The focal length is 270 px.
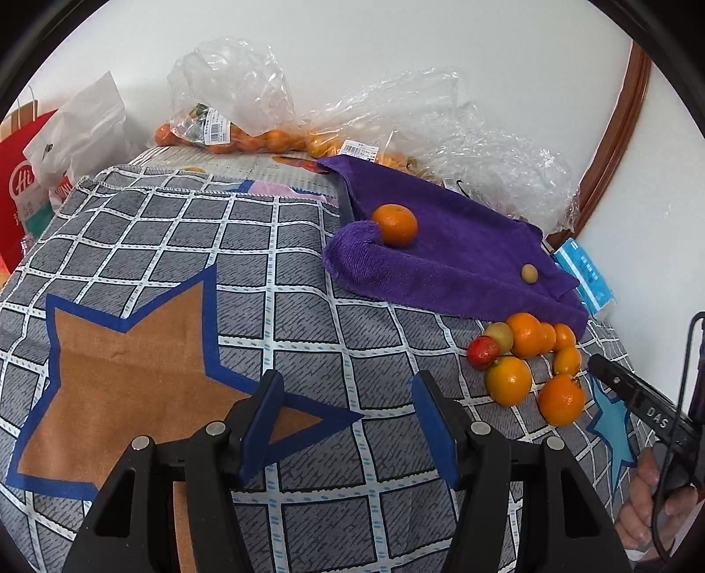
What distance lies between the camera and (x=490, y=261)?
0.296 metres

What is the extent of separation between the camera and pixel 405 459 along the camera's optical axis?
11.2 cm

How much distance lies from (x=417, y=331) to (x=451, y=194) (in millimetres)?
260

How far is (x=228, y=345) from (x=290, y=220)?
5.03 inches

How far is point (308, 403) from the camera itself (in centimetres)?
12.1

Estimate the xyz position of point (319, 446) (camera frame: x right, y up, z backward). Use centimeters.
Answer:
(-1.2, -6.1, -10.6)

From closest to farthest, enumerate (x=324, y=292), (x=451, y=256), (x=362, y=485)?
(x=362, y=485) → (x=324, y=292) → (x=451, y=256)

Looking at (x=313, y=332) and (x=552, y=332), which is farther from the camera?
(x=552, y=332)

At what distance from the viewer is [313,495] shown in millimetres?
89

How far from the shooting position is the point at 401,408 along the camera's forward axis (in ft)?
0.436

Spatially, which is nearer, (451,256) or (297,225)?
(297,225)

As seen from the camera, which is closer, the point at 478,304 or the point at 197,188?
the point at 478,304

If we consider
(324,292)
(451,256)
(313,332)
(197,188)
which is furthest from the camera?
(451,256)

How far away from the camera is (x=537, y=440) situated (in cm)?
14.0

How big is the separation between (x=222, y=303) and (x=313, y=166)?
0.882 ft

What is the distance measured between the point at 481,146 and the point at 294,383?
1.454 feet

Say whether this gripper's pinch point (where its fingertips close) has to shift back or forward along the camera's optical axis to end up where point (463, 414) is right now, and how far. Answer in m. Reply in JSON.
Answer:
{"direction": "back", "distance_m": 0.050}

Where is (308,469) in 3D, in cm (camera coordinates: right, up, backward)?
(-1.6, -6.7, -9.7)

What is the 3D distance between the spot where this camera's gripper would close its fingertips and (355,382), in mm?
9

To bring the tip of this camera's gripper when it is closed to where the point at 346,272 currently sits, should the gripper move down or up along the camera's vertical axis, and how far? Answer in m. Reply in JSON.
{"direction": "up", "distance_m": 0.057}

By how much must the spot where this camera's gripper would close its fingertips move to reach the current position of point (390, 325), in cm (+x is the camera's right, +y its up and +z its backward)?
(2.8, 2.2, -4.0)

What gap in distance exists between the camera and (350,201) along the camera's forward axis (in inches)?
9.22

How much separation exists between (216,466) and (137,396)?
7.1 centimetres

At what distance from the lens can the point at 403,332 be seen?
17.0 centimetres

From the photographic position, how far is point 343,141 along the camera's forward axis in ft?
1.161

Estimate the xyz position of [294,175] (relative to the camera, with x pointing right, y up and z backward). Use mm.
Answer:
(-63, 157, -294)

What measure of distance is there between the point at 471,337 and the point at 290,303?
13.5cm
